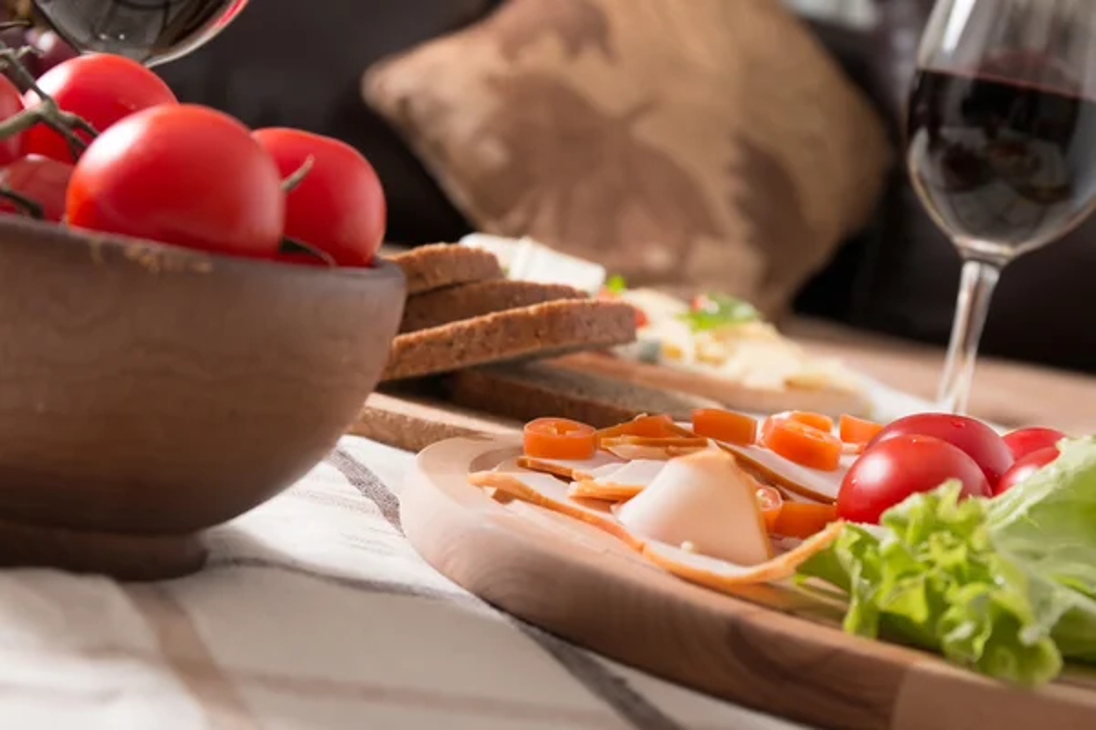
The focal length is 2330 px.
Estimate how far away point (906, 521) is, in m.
0.57
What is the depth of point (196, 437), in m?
0.55
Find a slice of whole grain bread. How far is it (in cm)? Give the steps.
Location: (563, 396)
Endpoints: (446, 385), (716, 407)
Apparent span = sqrt((716 - 446)^2 + (407 - 385)^2) = 271 px
Actual span ≈ 10.5 cm
Distance = focal length * actual span / apparent span = 2330 * 10.5 / 271 = 90.3 cm
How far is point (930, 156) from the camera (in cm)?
101.4
